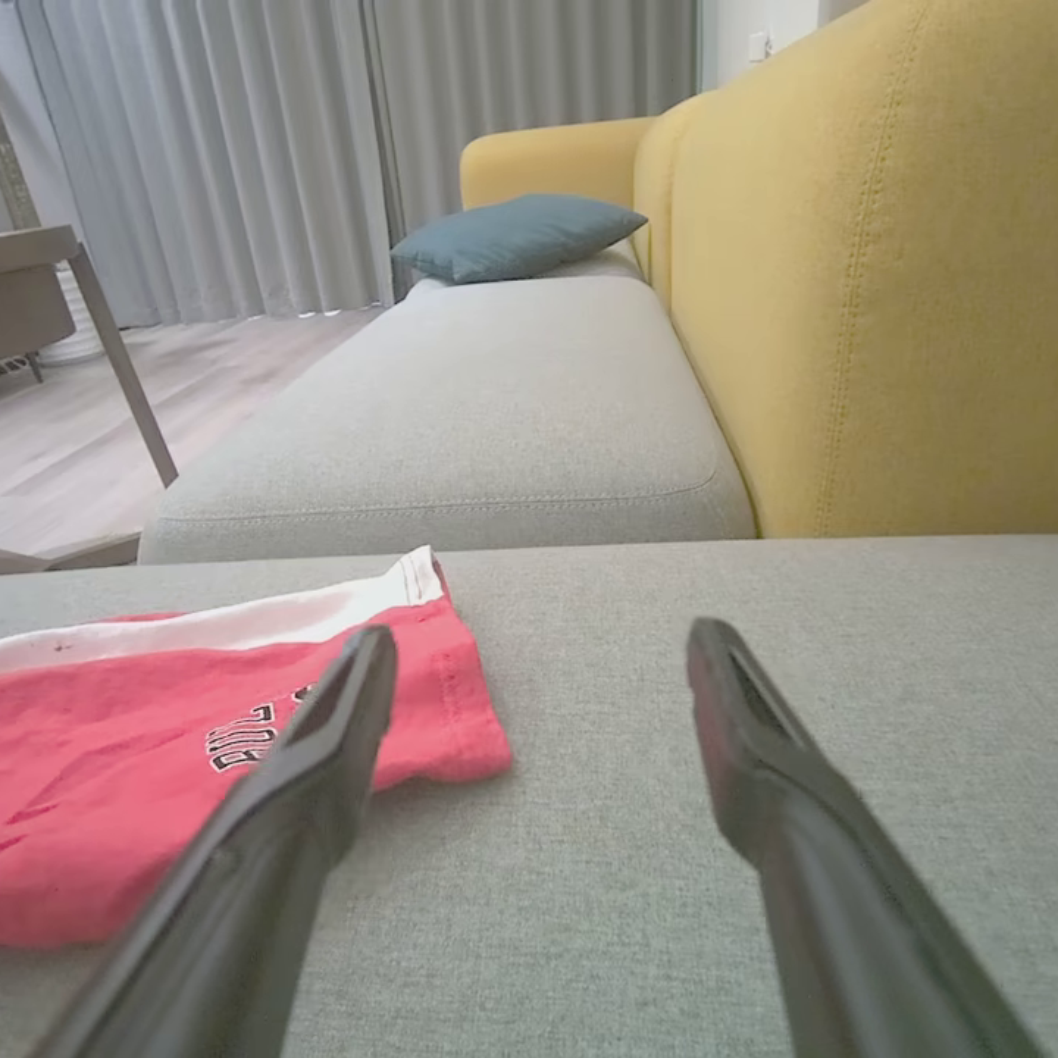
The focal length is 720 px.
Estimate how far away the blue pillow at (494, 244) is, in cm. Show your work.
True span ~ 51.0 cm
Opposite edges: (413, 266), (625, 210)
Span in the image = sqrt((625 - 413)**2 + (266 - 210)**2) = 219 px
Distance = focal length * true span / span in the image = 720 * 51.0 / 219 = 167.7 cm
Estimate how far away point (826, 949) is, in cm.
6.5
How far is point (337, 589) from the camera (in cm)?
36.4
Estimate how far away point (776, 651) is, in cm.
31.4
